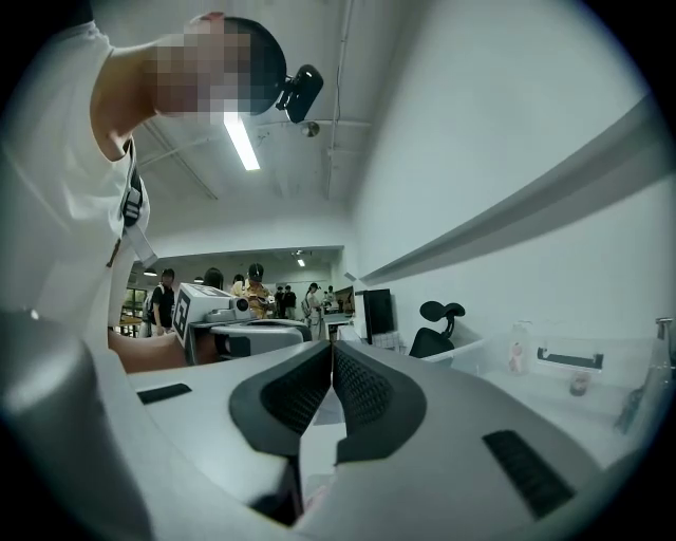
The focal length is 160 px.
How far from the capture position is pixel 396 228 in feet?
4.377

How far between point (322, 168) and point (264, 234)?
1.606 metres

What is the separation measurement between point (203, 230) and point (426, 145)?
3.916 metres

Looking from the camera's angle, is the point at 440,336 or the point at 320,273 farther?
the point at 320,273

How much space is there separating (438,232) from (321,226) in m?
2.415

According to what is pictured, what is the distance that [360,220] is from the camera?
240.6 centimetres

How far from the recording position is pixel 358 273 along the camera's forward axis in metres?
2.805

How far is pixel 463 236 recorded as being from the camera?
30.97 inches

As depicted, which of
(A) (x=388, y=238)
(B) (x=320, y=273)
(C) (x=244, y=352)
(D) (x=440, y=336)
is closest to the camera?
(C) (x=244, y=352)

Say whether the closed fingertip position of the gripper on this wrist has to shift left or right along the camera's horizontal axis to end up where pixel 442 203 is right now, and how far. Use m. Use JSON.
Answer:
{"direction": "right", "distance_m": 0.610}

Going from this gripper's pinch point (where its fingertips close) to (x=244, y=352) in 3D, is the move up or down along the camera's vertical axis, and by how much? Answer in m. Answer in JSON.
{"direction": "down", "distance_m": 0.023}

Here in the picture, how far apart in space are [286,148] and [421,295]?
2495 millimetres

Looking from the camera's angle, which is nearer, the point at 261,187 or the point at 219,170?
the point at 219,170

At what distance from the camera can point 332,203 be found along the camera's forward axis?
3105mm

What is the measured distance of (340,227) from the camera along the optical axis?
9.960 feet

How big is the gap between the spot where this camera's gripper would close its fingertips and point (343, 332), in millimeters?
1928

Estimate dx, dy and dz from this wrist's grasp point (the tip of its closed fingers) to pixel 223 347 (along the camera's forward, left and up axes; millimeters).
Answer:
(26, 105, -28)

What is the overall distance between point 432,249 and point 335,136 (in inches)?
69.22

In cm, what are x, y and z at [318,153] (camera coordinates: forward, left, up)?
(212.7, 24.1, 172.6)

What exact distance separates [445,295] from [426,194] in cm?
68.7

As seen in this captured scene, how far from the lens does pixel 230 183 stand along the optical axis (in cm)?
252.9

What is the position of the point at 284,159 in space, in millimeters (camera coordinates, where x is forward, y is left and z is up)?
(2096, 752, 1641)

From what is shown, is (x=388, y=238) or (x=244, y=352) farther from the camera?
(x=388, y=238)

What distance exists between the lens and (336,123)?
1395 millimetres

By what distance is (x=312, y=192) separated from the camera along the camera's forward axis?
3105mm

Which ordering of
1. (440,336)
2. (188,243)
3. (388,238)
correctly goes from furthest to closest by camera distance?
1. (188,243)
2. (388,238)
3. (440,336)

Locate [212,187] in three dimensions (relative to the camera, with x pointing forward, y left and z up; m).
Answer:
(2.500, 2.383, 1.566)
